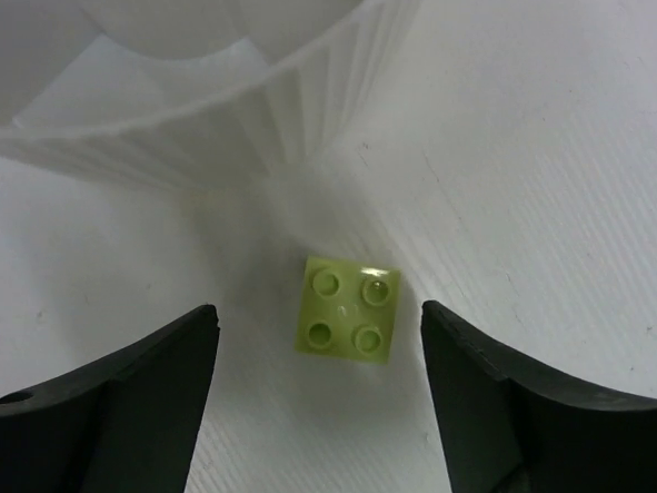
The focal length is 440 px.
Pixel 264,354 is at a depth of 16 centimetres.
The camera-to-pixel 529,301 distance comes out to 16 centimetres.
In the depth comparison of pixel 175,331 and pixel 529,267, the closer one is pixel 175,331.
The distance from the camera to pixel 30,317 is 16 centimetres.
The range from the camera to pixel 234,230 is 16 centimetres.
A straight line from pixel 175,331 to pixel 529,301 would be 13 centimetres long.
